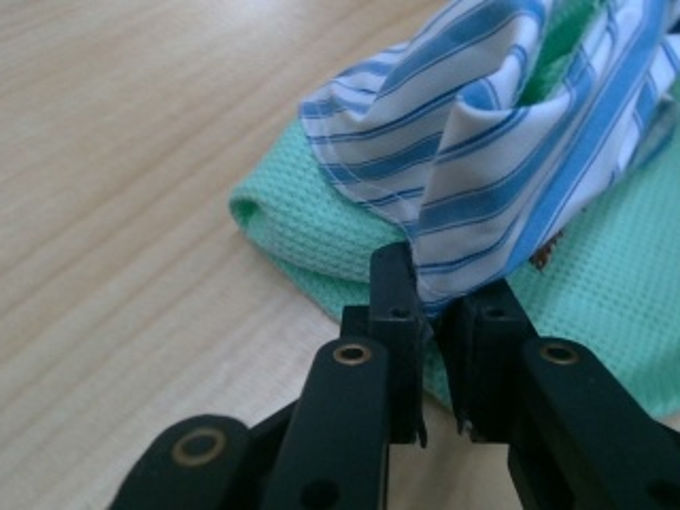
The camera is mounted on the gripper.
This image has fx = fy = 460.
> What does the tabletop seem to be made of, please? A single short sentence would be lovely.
The tabletop seems to be made of light-coloured wood.
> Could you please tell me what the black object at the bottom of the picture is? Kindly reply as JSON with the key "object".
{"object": "robot gripper"}
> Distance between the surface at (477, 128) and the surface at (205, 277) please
Roughly 91 mm.
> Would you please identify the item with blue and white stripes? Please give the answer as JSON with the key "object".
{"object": "cloth"}
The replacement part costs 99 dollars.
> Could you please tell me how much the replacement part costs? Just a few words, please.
99 dollars
